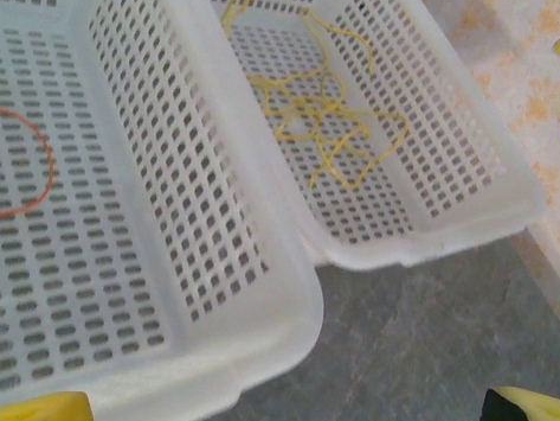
What depth does the camera see pixel (301,325) at, in cm? Answer in a sentence. Relative to the camera, pixel (301,325) sits at a depth of 21.1 cm.
What depth does the camera see pixel (263,339) at, in cm? Answer in a sentence. Relative to the camera, pixel (263,339) sits at a depth of 20.6 cm.
What depth does the camera see pixel (414,401) at, in cm? Answer in a sentence. Relative to the camera, pixel (414,401) sits at a depth of 35.0 cm.
